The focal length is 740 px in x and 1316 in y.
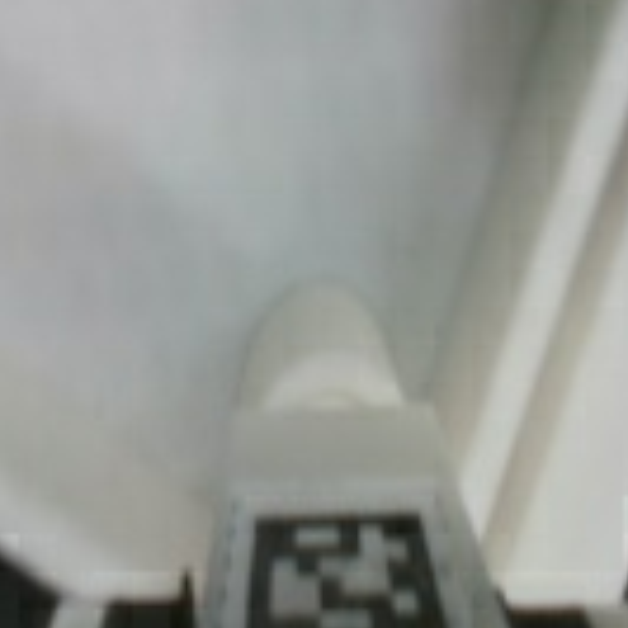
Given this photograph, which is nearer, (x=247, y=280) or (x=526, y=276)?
(x=526, y=276)

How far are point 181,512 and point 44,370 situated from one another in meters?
0.032

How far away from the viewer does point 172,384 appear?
15.2cm

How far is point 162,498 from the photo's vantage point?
14.8 centimetres

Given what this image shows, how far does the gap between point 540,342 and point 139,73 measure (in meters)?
0.078

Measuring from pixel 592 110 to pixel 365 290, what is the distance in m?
0.048

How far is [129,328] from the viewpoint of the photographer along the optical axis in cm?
14.9

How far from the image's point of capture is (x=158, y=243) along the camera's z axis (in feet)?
0.481

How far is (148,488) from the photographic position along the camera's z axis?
0.484ft

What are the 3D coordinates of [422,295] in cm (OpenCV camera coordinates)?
(2.2, -0.2, 15.4)

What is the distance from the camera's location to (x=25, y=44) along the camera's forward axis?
138 mm

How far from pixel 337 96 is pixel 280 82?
0.44 inches

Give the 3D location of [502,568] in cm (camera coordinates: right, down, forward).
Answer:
(3.4, 2.5, 13.5)

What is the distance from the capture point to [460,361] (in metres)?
0.145

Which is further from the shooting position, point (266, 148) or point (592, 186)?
point (266, 148)

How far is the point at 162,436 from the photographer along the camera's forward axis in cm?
15.3

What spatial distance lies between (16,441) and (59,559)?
0.58 inches

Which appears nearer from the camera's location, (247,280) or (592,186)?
(592,186)

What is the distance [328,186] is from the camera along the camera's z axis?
0.486 ft

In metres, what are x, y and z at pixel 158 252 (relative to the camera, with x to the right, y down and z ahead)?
(-0.031, -0.007, 0.147)
